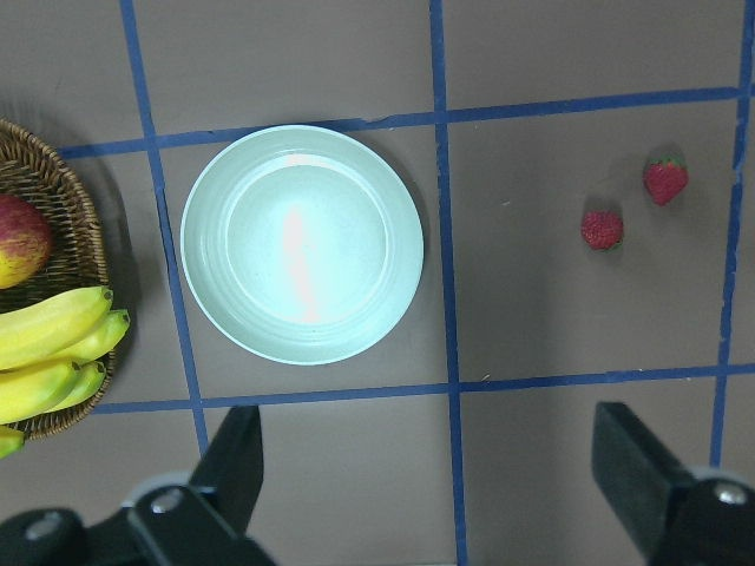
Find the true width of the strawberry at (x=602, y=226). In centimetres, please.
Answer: around 3 cm
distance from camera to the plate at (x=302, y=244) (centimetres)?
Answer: around 46 cm
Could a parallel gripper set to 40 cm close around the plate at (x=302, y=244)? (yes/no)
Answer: yes
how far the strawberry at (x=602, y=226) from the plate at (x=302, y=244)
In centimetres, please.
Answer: around 24 cm
